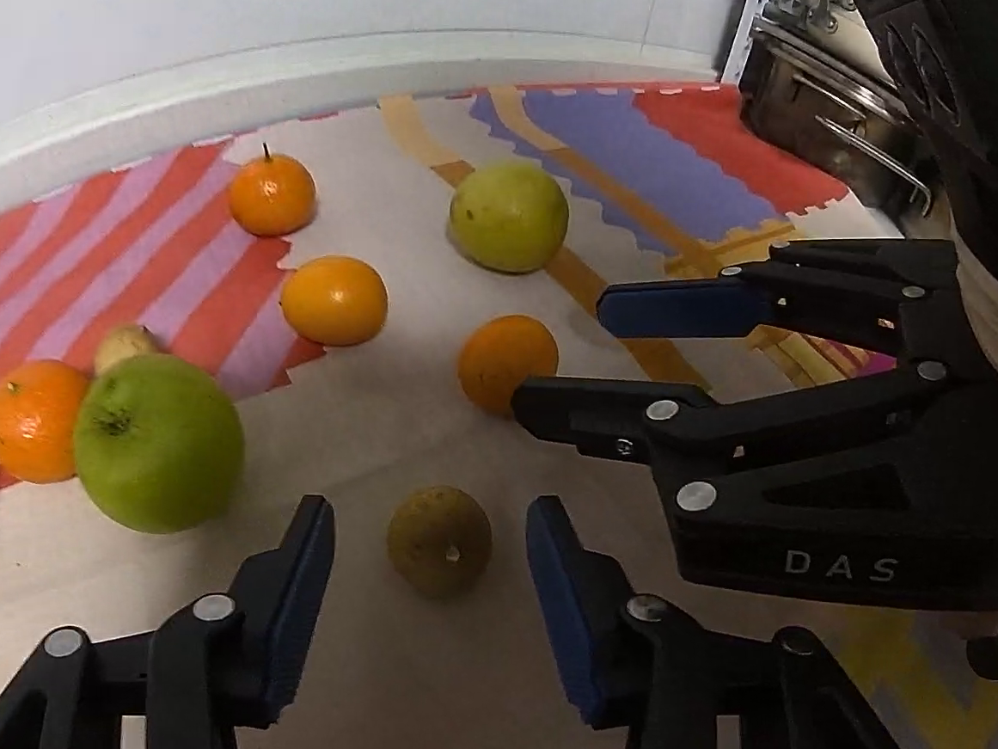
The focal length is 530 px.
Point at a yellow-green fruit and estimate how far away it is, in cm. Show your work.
Location: (437, 529)
Edges: (403, 503), (478, 577)
Size in the image = √((478 − 403)² + (577 − 503)²) = 105 px
Actual size ≈ 2.7 cm
Depth = focal length × actual size / size in the image = 530 × 2.7 / 105 = 13.6 cm
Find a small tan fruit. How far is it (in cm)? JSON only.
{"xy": [127, 339], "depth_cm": 15.8}
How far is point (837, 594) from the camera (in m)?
0.061
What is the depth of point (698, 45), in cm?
42.5
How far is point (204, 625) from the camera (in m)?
0.071
